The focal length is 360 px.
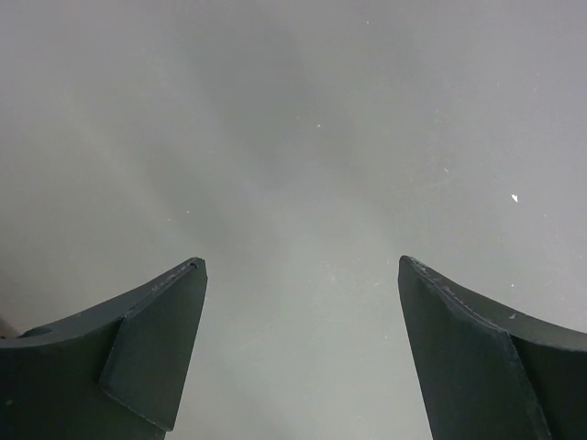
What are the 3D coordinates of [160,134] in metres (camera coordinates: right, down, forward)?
(-0.095, -0.059, 0.246)

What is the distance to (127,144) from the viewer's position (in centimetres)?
24.6

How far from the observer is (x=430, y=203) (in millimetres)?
264

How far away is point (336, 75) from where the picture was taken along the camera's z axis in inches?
9.63

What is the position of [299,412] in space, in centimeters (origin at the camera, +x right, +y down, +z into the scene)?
(0.1, 15.7, 29.1)

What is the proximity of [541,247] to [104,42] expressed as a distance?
1.139 ft

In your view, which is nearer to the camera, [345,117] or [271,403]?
[345,117]

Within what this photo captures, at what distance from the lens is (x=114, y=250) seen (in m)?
0.26

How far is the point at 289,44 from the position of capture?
0.786 ft

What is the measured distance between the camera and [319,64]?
0.24 meters

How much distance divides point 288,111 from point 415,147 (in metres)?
0.09

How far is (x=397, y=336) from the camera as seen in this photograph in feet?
0.93

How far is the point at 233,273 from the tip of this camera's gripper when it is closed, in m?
0.13

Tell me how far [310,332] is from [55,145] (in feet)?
0.74

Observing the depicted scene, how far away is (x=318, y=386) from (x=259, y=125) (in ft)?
0.68

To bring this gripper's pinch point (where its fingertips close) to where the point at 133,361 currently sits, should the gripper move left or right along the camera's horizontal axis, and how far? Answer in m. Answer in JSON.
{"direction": "left", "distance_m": 0.041}

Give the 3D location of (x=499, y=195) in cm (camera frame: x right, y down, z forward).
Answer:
(15.0, -1.9, 26.6)

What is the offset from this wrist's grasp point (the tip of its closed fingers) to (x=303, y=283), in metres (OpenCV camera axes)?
(0.003, 0.028, 0.122)

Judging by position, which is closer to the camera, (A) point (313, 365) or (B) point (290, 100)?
(B) point (290, 100)

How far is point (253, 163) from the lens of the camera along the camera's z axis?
25.3cm

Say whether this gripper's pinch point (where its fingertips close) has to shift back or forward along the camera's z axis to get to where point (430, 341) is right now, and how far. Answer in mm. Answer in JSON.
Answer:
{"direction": "back", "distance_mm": 38}

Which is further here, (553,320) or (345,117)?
(553,320)

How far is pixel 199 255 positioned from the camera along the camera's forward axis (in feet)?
0.86
